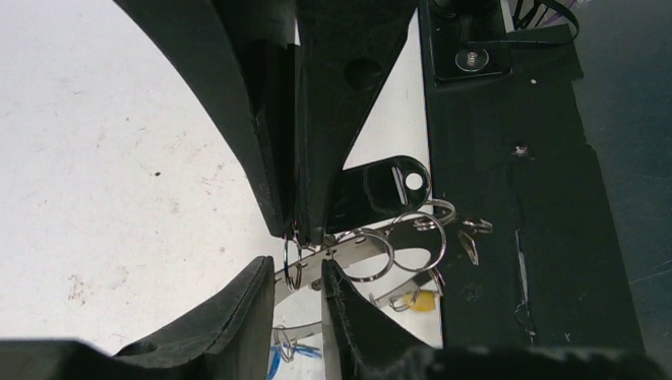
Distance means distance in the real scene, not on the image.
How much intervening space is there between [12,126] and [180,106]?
25.0cm

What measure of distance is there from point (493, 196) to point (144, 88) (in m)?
0.415

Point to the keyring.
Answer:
(361, 255)

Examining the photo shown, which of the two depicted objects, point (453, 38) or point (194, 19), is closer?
point (194, 19)

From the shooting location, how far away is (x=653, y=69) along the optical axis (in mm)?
400

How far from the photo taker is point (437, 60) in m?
0.445

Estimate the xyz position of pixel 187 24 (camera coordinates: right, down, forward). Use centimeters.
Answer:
(-2.8, -3.1, 8.3)

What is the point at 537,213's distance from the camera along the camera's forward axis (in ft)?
1.188

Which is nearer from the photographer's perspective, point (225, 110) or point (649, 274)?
point (225, 110)

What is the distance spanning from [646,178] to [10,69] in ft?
2.519

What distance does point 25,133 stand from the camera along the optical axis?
541 millimetres

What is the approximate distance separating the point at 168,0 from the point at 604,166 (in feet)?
1.258

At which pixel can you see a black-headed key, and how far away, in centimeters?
(386, 185), 16.1 centimeters

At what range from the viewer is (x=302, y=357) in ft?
1.151

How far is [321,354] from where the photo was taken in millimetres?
349

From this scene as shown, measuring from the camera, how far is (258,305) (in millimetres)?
106

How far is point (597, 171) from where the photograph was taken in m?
0.368

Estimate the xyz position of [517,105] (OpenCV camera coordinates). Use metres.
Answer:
(0.163, -0.076, 0.409)

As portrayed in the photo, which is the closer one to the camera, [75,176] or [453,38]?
[453,38]
